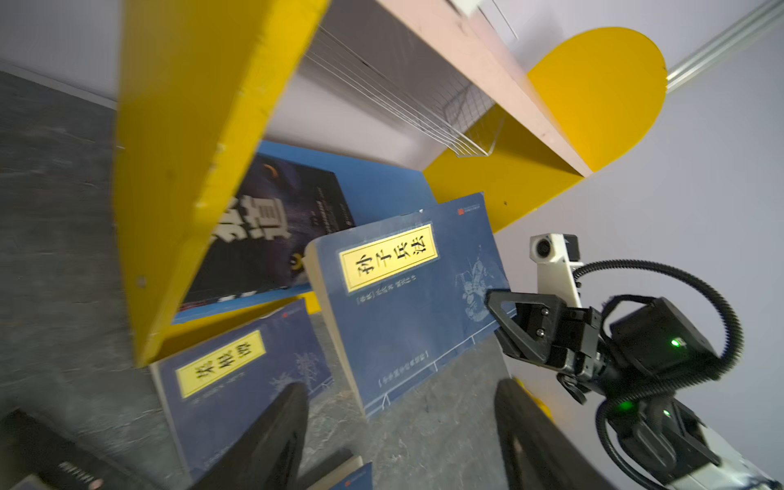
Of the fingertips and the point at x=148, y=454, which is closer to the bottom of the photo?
The point at x=148, y=454.
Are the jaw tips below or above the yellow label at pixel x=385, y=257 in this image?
Below.
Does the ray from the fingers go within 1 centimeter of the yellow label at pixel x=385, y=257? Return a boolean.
False
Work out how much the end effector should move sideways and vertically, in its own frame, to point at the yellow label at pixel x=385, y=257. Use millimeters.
7 millimeters left, then 27 millimeters down.
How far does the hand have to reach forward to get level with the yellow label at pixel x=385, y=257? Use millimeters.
139 millimeters.
